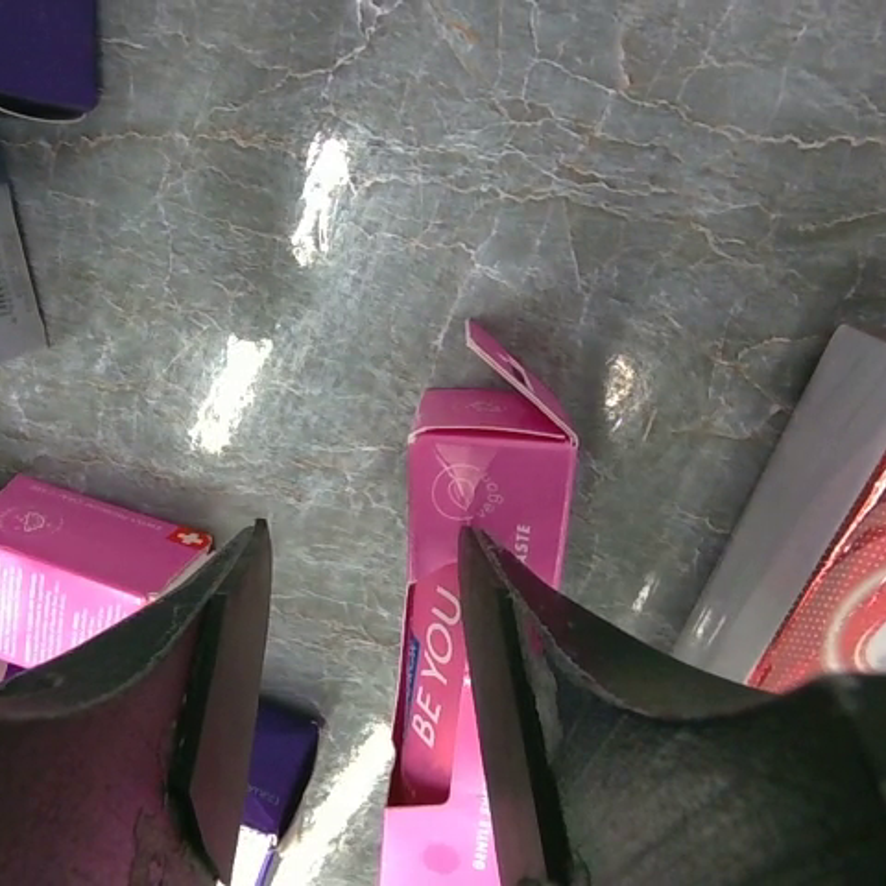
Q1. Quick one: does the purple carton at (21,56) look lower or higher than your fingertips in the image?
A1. Higher.

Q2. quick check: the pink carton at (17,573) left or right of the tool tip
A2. Left.

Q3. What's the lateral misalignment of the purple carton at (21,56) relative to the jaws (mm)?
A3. Left 70 millimetres.

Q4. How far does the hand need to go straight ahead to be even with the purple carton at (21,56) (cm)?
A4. 7.7 centimetres.

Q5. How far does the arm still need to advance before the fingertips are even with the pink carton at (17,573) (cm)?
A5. 0.8 centimetres.

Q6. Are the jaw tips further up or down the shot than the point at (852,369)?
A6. Down.

